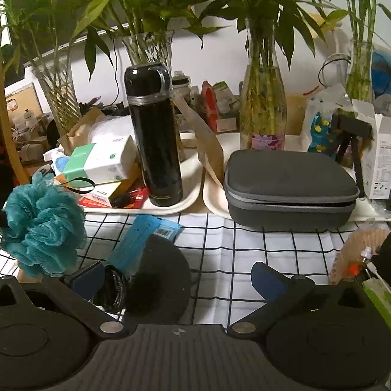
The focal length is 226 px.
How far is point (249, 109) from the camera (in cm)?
41.7
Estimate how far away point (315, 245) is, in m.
0.298
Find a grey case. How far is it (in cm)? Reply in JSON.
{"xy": [287, 186], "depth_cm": 28.6}
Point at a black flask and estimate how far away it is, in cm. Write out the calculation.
Position in the image: (153, 135)
Opposite edges: (135, 138), (175, 132)
Span in pixels = sqrt((175 - 135)^2 + (138 - 132)^2) = 40 px
Actual span: about 6.1 cm
Distance from the camera = focal length * actual span / span in pixels = 226 * 6.1 / 40 = 34.5 cm
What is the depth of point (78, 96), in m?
0.983
